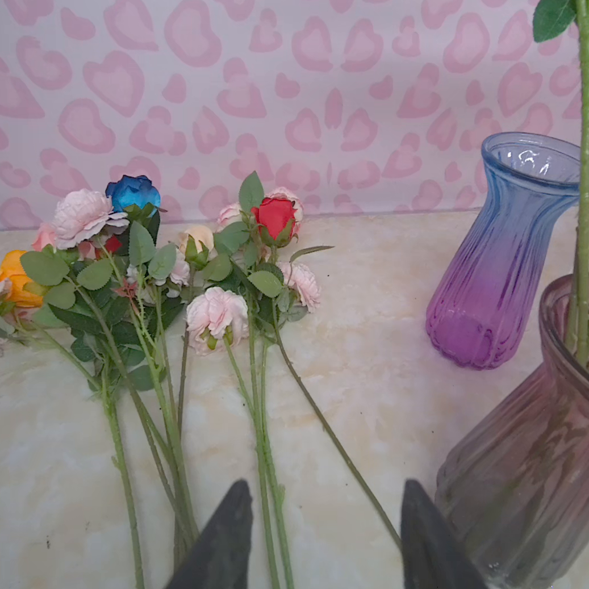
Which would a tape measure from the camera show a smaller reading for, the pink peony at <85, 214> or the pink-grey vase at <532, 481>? the pink-grey vase
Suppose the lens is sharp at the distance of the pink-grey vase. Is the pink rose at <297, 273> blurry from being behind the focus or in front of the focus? behind the focus
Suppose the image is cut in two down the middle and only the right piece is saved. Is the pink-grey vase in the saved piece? yes
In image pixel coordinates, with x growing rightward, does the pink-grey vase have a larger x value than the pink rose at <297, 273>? yes
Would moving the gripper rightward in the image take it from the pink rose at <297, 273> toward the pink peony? no
